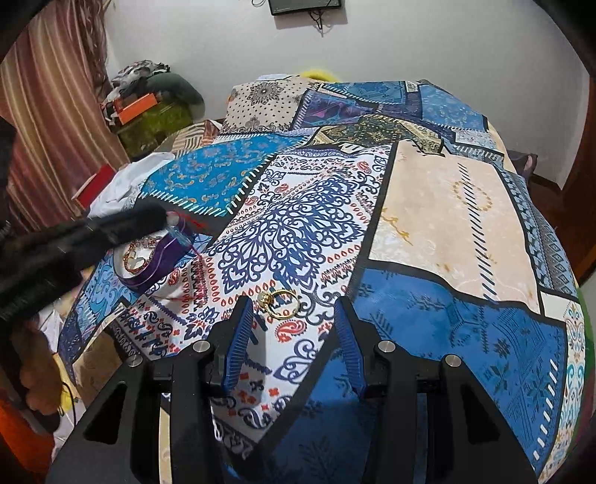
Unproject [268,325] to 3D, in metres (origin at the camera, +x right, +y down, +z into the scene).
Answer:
(-0.012, 0.046, 0.128)

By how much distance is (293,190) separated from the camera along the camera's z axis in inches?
10.36

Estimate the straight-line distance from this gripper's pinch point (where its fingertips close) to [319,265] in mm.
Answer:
36

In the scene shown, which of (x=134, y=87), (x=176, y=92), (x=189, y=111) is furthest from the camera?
(x=189, y=111)

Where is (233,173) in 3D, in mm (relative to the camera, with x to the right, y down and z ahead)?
(-80, -102, 305)

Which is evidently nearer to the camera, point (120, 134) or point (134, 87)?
point (134, 87)

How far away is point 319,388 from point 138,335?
12.3 cm

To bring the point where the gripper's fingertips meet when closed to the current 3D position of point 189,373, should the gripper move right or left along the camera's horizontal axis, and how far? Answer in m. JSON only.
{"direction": "left", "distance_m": 0.034}

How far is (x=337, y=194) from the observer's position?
18.6 cm

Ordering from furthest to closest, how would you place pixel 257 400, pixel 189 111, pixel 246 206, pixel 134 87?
pixel 189 111, pixel 134 87, pixel 246 206, pixel 257 400

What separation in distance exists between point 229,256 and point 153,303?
7.2 cm

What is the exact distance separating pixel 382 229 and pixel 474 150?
42.5 cm

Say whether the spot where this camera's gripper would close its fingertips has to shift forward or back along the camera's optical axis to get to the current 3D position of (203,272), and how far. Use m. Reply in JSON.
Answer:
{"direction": "forward", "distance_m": 0.037}

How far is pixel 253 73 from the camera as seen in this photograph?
1.200m

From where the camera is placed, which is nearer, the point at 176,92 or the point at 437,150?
the point at 437,150

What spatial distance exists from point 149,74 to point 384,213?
1823mm

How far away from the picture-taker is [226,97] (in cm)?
137.7

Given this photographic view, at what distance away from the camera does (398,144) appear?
0.777ft

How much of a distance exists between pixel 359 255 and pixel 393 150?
154 mm

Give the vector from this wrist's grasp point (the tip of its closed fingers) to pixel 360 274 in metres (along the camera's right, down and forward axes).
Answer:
(0.043, -0.019, 0.009)

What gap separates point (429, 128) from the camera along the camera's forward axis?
412 millimetres

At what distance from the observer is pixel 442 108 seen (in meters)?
0.447

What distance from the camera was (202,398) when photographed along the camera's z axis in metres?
0.054

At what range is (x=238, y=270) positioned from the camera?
0.527 feet

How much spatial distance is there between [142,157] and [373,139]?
5.748 feet

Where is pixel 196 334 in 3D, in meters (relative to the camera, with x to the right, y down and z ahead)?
(-0.058, 0.055, 0.127)

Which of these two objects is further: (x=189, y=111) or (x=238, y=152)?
(x=189, y=111)
